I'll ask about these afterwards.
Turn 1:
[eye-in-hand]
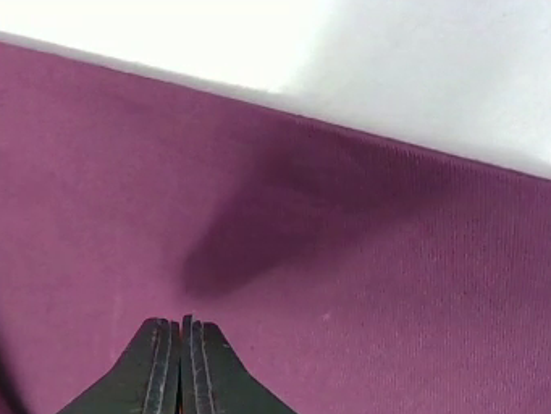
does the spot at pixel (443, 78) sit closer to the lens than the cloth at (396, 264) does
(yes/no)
Yes
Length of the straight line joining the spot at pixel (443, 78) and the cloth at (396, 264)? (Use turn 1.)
0.042 m
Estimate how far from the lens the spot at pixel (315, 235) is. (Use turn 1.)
0.142 m
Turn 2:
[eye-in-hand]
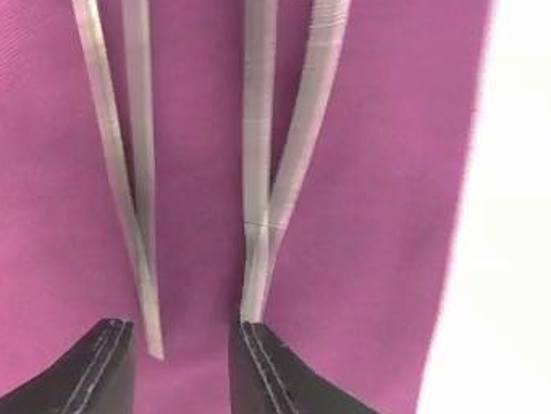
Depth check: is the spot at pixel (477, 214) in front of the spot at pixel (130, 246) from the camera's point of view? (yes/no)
No
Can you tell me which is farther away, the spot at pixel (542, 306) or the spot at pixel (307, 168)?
The spot at pixel (542, 306)
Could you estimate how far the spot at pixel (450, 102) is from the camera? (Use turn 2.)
0.158 m
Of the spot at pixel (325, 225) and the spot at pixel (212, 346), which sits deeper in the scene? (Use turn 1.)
The spot at pixel (325, 225)
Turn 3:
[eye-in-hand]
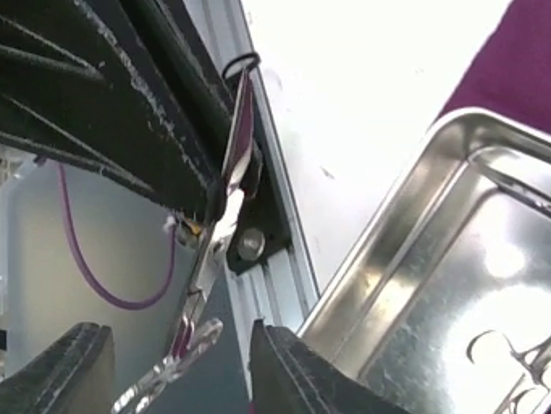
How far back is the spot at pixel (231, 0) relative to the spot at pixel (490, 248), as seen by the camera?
0.273 m
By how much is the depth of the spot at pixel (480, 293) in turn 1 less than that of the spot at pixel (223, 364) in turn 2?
0.030 m
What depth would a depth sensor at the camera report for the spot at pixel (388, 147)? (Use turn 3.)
0.512 m
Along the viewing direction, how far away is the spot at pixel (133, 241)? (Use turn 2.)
0.150 m
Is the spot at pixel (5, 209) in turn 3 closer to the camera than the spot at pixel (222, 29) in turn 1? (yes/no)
No
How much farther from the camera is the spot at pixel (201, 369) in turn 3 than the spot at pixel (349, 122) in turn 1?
0.444 m
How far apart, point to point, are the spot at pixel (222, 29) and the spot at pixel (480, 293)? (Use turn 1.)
0.081 m
